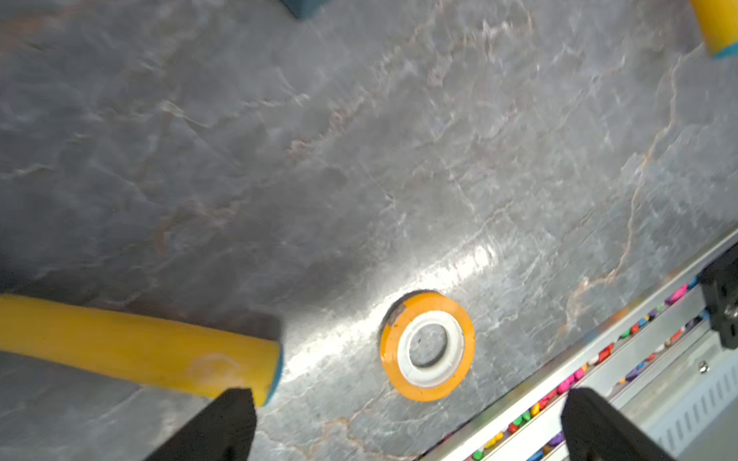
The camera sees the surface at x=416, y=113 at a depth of 0.176 metres.
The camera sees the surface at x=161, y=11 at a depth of 0.148 metres.
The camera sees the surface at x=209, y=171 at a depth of 0.157 metres.
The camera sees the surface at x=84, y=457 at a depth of 0.157 metres.
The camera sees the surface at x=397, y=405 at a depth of 0.189 metres.
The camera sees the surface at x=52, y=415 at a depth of 0.153 metres.
